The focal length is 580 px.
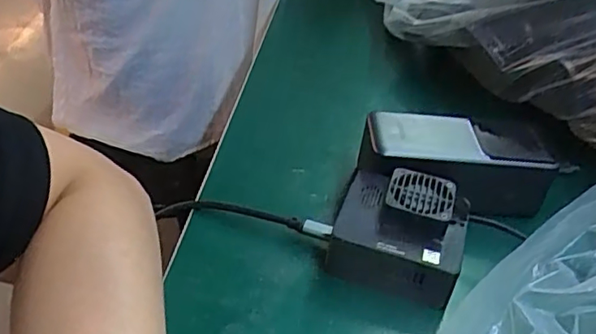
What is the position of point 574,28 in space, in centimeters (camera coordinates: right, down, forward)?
(22.2, -11.1, 46.2)

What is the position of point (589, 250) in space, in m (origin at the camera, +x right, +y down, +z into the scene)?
(0.167, 0.048, 0.330)

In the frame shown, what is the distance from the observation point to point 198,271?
34.7 centimetres

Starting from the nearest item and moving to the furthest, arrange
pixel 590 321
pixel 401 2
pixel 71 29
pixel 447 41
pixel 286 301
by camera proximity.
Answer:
pixel 590 321 → pixel 286 301 → pixel 447 41 → pixel 401 2 → pixel 71 29

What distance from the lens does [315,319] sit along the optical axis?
0.330 metres

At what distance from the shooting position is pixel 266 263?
357 mm

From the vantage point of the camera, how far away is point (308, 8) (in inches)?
29.34

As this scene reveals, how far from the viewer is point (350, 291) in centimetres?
34.7

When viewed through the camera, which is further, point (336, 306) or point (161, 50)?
point (161, 50)

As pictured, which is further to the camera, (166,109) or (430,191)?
(166,109)

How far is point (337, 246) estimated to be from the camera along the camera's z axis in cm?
34.8

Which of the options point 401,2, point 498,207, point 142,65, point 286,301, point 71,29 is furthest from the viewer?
point 142,65

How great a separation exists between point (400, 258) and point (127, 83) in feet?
2.065

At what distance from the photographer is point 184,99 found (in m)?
0.919

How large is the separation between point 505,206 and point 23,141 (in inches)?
12.27

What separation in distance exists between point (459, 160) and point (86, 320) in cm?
25.9

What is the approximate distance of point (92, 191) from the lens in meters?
0.306

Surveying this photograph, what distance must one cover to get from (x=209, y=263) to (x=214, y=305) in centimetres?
3.3

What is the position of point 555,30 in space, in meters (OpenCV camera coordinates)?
(0.216, -0.115, 0.482)

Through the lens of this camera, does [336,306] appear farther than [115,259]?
Yes

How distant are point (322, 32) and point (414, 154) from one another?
0.382 metres

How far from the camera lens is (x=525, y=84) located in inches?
20.30

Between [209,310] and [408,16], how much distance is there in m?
0.416
